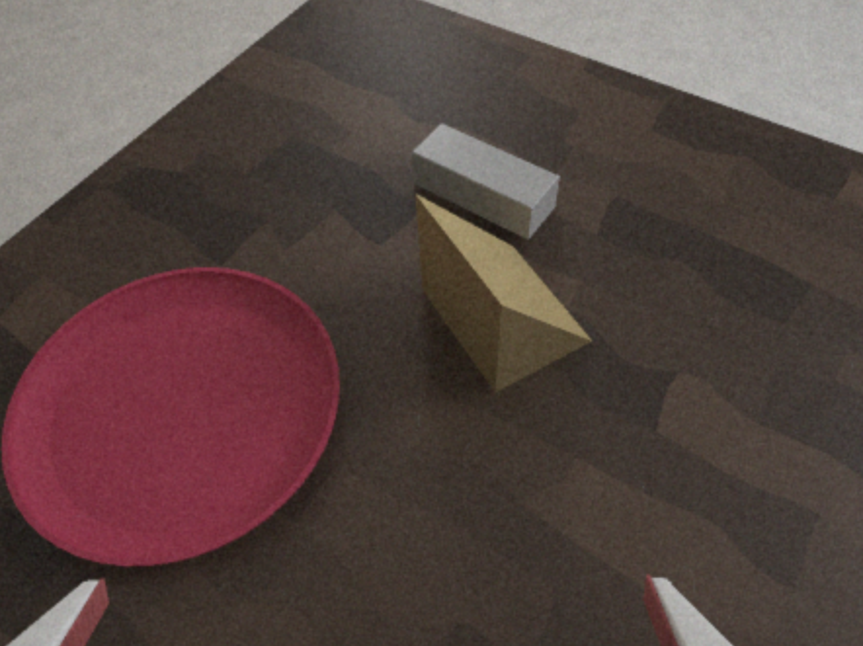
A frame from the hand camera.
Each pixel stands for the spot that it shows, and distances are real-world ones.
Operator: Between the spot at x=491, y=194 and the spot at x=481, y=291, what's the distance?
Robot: 14 cm
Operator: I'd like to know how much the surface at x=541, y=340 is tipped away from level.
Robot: 90 deg
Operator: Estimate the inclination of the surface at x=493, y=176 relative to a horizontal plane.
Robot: 1 deg
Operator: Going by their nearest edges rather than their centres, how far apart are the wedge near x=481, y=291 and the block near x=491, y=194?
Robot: 1 cm
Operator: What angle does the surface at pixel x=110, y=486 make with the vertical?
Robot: 90 deg
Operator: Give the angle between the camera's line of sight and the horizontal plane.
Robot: 56 deg
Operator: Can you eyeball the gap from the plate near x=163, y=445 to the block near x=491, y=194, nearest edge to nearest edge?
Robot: 14 cm
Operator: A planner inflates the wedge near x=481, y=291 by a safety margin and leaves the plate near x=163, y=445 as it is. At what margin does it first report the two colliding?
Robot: 8 cm
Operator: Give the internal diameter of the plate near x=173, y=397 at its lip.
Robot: 20 cm
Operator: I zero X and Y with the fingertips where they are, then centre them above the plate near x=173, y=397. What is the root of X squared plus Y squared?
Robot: 25 cm
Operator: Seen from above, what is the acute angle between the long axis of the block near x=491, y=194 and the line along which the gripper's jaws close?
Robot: 36 deg
